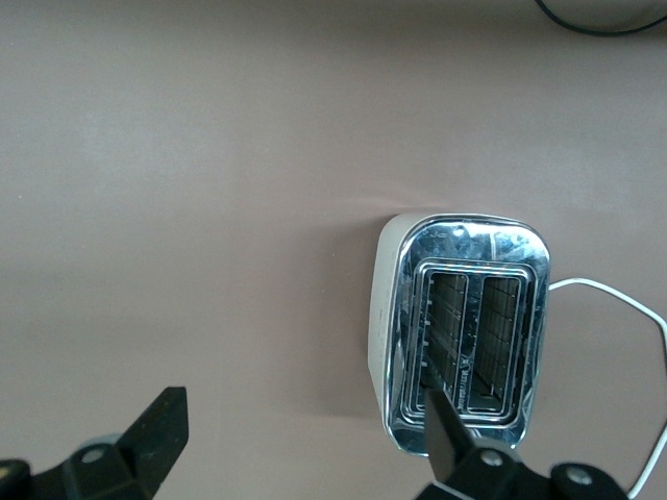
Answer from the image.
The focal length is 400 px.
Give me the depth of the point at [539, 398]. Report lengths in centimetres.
Approx. 59.3 centimetres.
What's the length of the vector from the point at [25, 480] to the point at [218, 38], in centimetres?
Approx. 55.0 centimetres.
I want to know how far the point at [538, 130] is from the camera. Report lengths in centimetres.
Approx. 55.1 centimetres.
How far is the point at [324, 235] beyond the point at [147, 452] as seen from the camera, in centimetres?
Approx. 44.2 centimetres.
